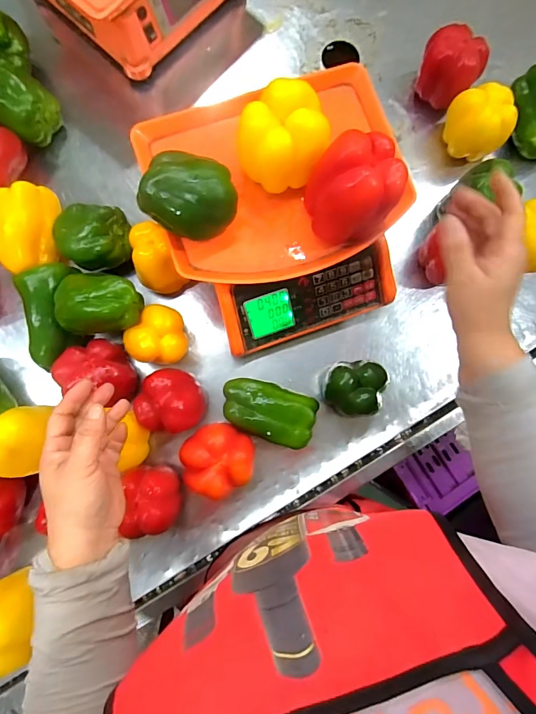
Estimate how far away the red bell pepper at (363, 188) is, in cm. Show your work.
Opposite edges: (355, 129), (355, 244)
Real span ≈ 11.5 cm
Apparent span = 244 − 129 = 115 px
Focal length ≈ 390 px
Depth = focal length × real span / apparent span = 390 × 11.5 / 115 = 39.0 cm
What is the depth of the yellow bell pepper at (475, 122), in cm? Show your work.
Opposite edges: (479, 84), (479, 160)
Real span ≈ 10.7 cm
Apparent span = 160 − 84 = 76 px
Depth = focal length × real span / apparent span = 390 × 10.7 / 76 = 54.9 cm
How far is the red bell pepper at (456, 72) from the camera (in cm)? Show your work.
Opposite edges: (471, 29), (419, 99)
Real span ≈ 12.4 cm
Apparent span = √((471 − 419)² + (99 − 29)²) = 87 px
Depth = focal length × real span / apparent span = 390 × 12.4 / 87 = 55.6 cm
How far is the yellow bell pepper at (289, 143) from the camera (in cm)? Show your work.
Opposite edges: (282, 77), (282, 193)
Real span ≈ 11.9 cm
Apparent span = 193 − 77 = 116 px
Depth = focal length × real span / apparent span = 390 × 11.9 / 116 = 40.0 cm
